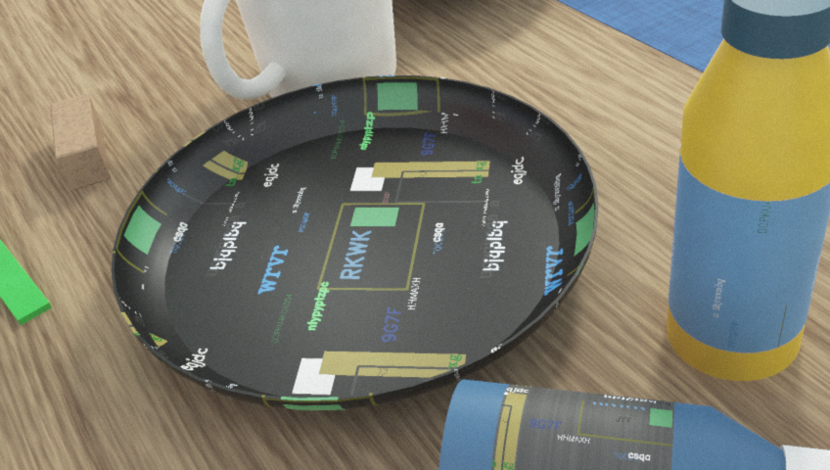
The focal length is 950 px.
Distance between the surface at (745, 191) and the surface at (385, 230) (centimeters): 16.8
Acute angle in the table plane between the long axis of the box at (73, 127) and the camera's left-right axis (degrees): 71
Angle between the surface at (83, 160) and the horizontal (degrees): 90
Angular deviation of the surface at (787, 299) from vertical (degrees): 0
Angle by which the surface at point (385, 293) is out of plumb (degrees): 90
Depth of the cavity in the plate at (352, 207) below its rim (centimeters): 2.0
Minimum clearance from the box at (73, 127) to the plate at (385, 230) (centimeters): 4.9
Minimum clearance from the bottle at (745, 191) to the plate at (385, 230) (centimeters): 3.0
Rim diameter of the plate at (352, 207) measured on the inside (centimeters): 19.6
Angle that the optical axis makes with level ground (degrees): 41
